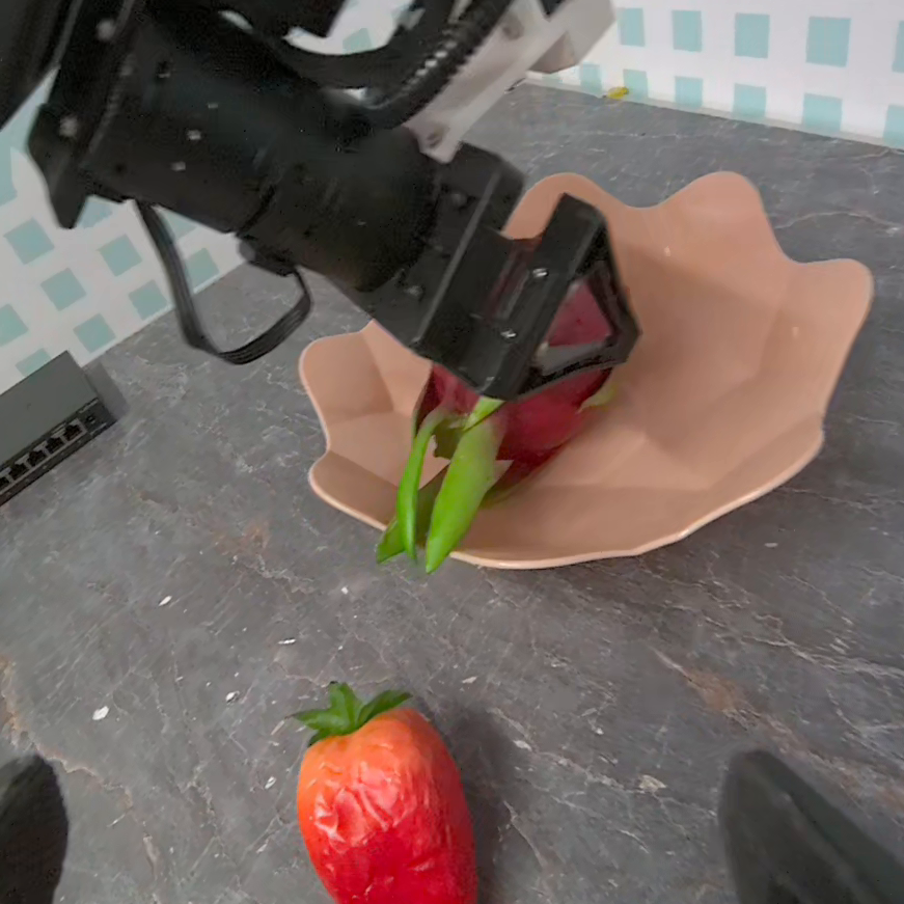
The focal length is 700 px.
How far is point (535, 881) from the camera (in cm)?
23.3
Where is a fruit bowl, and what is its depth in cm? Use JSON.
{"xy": [710, 428], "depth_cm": 31.1}
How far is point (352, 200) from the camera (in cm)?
22.4
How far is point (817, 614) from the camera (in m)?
0.261
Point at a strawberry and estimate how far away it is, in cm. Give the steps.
Position in the image: (384, 821)
Opposite edges: (308, 853), (469, 815)
Size in pixels = √((469 − 308)² + (853 − 815)²) = 165 px
True size ≈ 5.3 cm
Distance from the camera = focal length × true size / size in pixels = 700 × 5.3 / 165 = 22.5 cm
